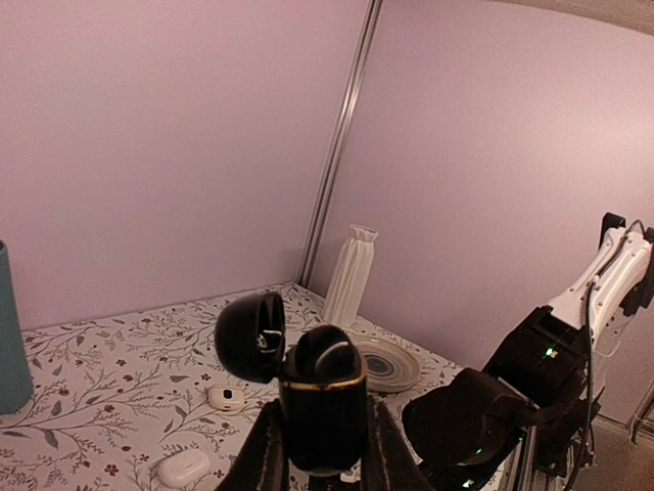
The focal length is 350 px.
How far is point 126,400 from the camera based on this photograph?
1.321 feet

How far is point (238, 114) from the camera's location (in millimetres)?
686

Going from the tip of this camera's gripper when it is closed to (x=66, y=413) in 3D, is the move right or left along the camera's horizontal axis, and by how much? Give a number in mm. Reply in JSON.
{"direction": "left", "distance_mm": 337}

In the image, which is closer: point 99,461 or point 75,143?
point 99,461

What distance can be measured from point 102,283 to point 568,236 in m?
0.964

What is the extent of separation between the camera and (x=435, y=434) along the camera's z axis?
204 mm

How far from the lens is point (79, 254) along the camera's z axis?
19.72 inches

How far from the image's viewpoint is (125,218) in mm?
559

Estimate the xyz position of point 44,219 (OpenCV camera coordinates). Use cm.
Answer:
(-44.6, -3.4, 43.3)

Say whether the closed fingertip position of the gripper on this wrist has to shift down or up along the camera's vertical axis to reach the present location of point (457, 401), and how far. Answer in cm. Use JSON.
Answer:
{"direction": "down", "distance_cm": 5.7}

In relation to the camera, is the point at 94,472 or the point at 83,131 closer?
the point at 94,472

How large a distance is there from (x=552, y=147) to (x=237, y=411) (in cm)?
81.6

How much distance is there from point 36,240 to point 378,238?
2.586 ft

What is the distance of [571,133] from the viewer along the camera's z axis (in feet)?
2.049

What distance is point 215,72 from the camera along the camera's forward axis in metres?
0.601

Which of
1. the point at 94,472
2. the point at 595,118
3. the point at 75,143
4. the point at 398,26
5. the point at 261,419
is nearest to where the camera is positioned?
the point at 261,419

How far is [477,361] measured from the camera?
77.5 cm

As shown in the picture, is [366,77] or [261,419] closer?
[261,419]

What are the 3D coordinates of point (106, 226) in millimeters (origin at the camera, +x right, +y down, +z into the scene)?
(-382, -25, 533)

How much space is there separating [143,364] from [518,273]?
786 millimetres

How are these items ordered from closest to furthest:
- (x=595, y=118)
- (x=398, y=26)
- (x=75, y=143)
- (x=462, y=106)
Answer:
(x=75, y=143), (x=595, y=118), (x=462, y=106), (x=398, y=26)

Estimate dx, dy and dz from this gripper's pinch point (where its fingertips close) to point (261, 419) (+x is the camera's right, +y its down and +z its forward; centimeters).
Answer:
(-1.6, -0.6, -1.3)

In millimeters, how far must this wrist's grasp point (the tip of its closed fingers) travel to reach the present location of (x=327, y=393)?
29

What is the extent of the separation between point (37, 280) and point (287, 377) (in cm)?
59.9

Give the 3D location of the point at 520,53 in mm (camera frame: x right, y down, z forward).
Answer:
(478, -453, 671)

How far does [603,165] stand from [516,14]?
0.430m

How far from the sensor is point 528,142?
68.7 cm
